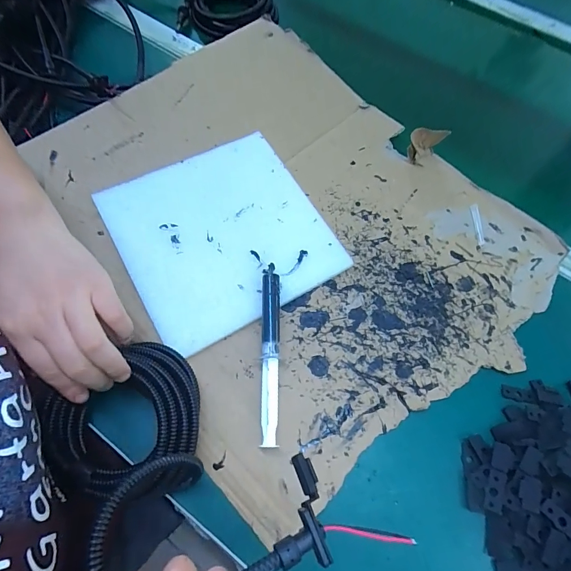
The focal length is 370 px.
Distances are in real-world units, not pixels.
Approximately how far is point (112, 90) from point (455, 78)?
3.461ft

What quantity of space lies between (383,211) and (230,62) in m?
0.34

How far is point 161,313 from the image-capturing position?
34.6 cm

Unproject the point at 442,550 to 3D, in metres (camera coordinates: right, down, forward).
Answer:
(0.123, 0.207, 0.286)

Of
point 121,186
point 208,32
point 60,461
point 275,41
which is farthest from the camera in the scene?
point 208,32

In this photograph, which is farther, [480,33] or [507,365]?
[480,33]

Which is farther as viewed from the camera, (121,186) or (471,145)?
(471,145)

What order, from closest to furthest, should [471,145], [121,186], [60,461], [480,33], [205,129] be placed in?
[60,461] → [121,186] → [205,129] → [480,33] → [471,145]

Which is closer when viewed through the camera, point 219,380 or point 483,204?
point 219,380

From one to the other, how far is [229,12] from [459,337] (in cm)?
61.6

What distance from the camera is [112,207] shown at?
1.260ft

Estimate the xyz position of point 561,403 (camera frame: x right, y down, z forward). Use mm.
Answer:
(248, 106, 329)

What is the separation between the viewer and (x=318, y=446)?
0.31 m

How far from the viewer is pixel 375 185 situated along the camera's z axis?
43.3 cm

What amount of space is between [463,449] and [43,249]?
379 millimetres

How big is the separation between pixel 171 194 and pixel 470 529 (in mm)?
411

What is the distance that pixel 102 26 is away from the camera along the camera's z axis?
24.38 inches

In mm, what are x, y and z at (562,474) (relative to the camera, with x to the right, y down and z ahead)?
(217, 149, 287)

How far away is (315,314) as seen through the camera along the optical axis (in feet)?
1.19

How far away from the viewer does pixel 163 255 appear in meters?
0.37

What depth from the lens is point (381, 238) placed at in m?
0.40

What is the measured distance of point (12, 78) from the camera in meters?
0.45

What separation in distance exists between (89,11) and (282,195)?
0.54 meters
